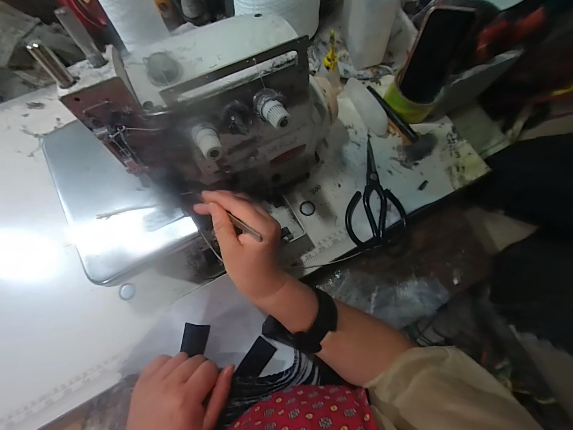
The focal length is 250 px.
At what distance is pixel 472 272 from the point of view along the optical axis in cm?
43.7

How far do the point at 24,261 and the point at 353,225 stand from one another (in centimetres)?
55.5

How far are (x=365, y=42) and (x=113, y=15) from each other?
0.39m

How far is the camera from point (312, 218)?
0.41 metres

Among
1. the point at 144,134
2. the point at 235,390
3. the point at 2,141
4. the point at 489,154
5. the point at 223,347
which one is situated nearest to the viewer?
the point at 144,134

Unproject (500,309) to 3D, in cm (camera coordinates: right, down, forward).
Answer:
(41.2, 18.1, 47.3)

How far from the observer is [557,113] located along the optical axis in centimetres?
54.7

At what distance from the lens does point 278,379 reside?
319 mm

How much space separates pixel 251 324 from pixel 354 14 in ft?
1.72

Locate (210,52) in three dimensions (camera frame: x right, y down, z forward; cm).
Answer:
(-7.1, -15.2, 23.0)

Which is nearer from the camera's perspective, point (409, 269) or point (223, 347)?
point (223, 347)

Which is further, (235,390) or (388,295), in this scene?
(388,295)

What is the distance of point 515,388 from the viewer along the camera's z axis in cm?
54.7

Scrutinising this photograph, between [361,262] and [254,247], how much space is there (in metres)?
0.25

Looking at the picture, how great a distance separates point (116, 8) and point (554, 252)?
30.35 inches

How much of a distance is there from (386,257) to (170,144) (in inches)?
15.07

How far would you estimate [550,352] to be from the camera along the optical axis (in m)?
0.45

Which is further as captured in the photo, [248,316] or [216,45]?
[248,316]

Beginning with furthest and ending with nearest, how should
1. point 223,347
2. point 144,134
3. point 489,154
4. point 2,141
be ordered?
point 489,154, point 2,141, point 223,347, point 144,134

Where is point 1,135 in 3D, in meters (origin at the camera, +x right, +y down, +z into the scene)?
(-0.495, -0.139, 0.428)

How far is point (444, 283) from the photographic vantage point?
17.26 inches

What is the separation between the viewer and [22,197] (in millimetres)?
410

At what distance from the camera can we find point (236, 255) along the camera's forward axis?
26.7 cm
